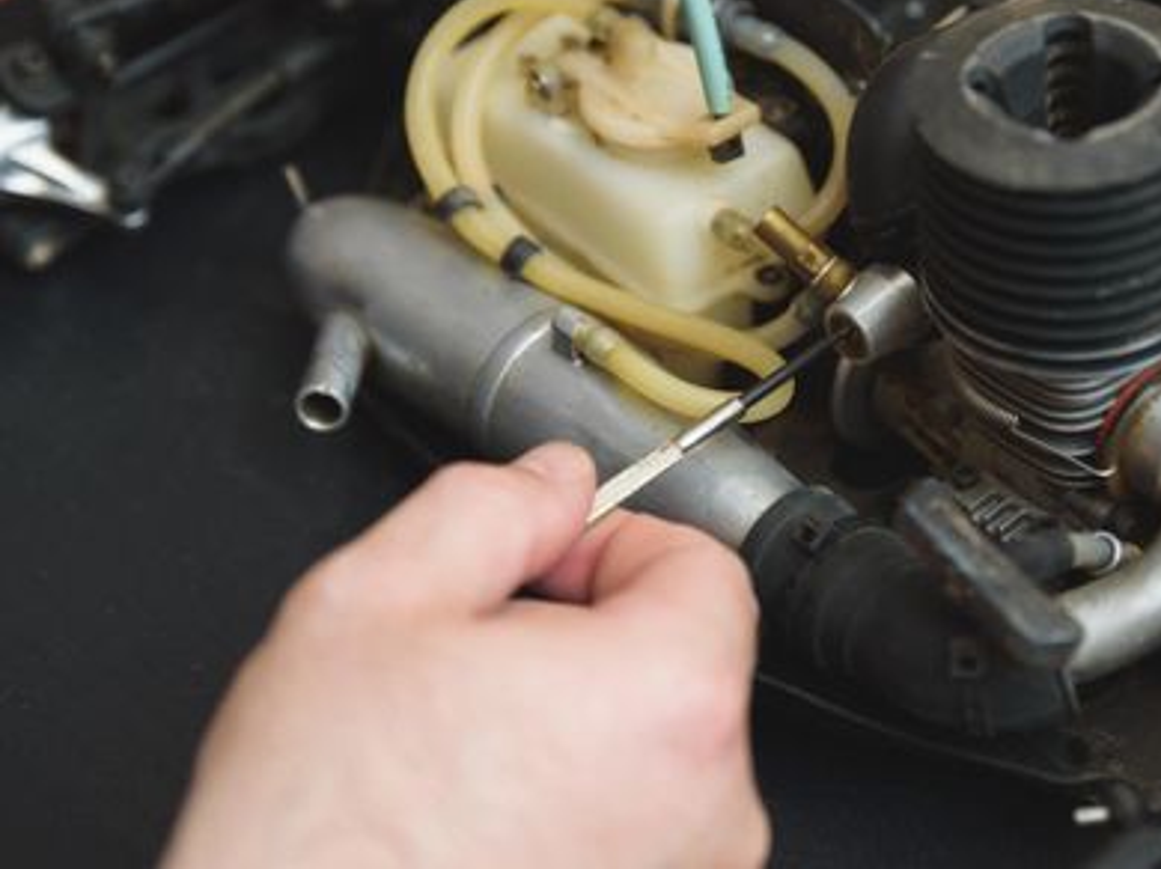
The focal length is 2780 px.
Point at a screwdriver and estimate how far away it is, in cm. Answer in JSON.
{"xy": [698, 435], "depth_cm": 38.4}
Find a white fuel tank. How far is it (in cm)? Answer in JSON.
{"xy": [632, 162], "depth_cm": 41.6}
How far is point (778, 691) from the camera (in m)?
0.389
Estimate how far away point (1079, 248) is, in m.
0.343
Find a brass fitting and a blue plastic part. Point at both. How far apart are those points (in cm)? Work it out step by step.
Brass fitting: at (805, 254), depth ≈ 39.5 cm
Blue plastic part: at (704, 37), depth ≈ 39.9 cm
Gap across the image ≈ 3.5 cm
Depth gap = 39.9 - 39.5 = 0.4 cm
Total distance = √(gap across the image² + depth gap²) = √(3.5² + 0.4²) = 3.5 cm
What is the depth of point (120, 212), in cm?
47.7
